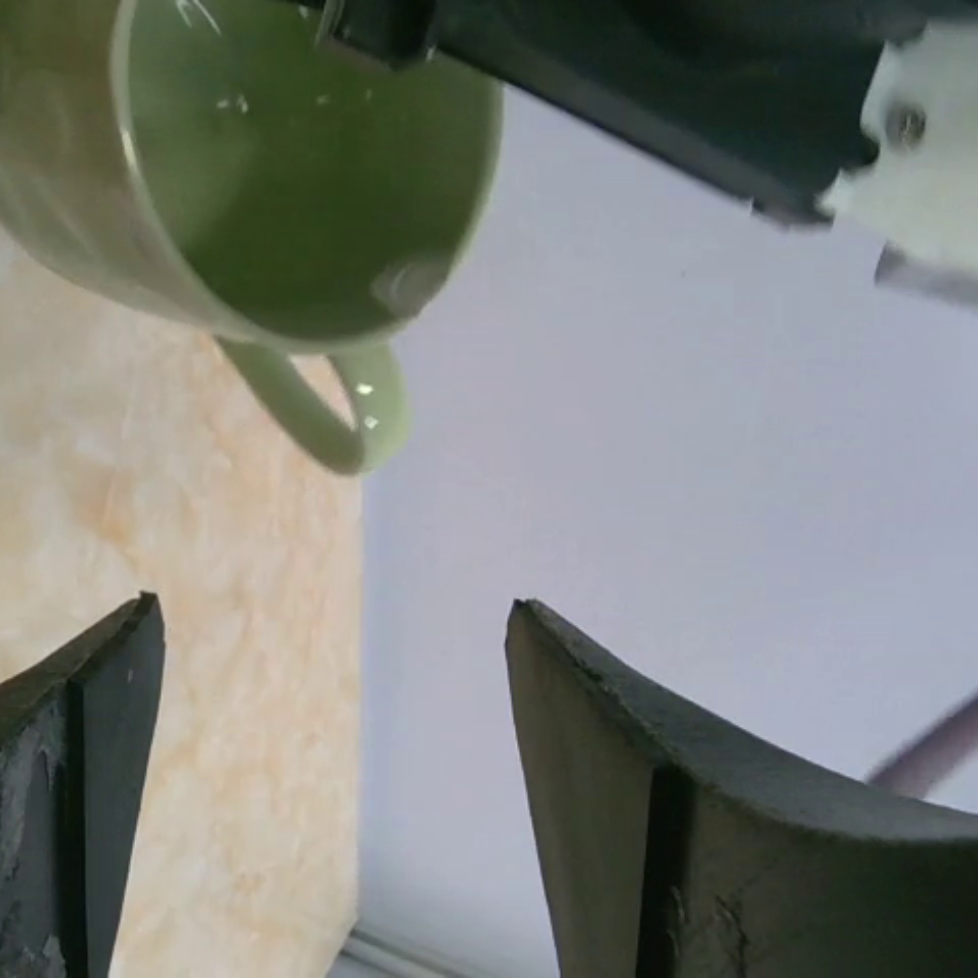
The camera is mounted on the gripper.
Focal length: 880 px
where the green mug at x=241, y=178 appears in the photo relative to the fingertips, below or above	Above.
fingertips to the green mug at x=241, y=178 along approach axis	5 inches.
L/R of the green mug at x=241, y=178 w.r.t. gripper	Left.
